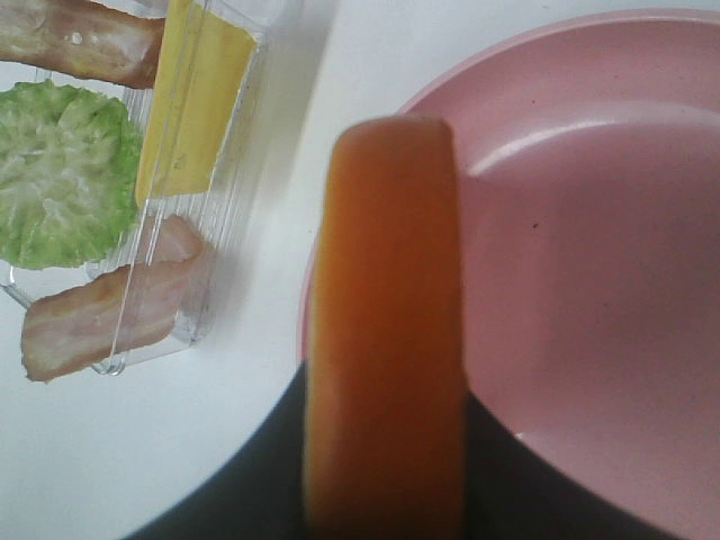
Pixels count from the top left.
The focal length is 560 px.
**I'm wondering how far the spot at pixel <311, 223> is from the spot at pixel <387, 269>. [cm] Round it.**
19 centimetres

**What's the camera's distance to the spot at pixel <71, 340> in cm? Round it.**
24 centimetres

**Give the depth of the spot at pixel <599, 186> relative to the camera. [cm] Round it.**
18 centimetres

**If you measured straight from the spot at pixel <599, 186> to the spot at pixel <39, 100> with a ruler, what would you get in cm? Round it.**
30 centimetres

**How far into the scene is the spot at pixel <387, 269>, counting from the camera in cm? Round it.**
7 centimetres

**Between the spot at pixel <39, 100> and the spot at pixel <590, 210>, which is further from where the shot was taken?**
the spot at pixel <39, 100>

